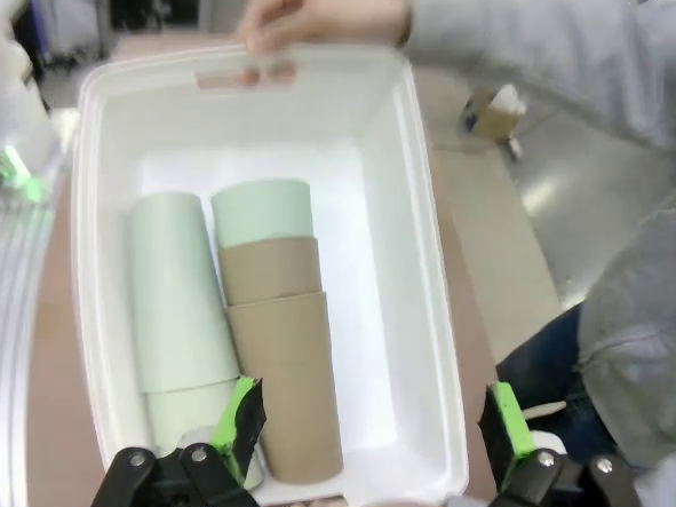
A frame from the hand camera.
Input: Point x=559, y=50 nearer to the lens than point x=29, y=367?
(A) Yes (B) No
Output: (A) Yes
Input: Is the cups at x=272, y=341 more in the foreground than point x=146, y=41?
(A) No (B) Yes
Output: (B) Yes
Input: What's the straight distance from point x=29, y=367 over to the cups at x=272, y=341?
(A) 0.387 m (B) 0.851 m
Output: (A) 0.387 m
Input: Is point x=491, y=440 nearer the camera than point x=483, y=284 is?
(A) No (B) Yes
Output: (B) Yes
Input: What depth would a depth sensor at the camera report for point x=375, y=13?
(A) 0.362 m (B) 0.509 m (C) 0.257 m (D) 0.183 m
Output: (C) 0.257 m
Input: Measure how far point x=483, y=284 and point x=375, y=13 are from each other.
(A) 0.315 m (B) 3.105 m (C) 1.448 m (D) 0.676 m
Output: (C) 1.448 m
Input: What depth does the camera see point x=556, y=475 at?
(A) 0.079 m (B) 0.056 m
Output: (A) 0.079 m
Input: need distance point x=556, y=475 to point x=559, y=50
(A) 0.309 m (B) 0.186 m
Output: (A) 0.309 m
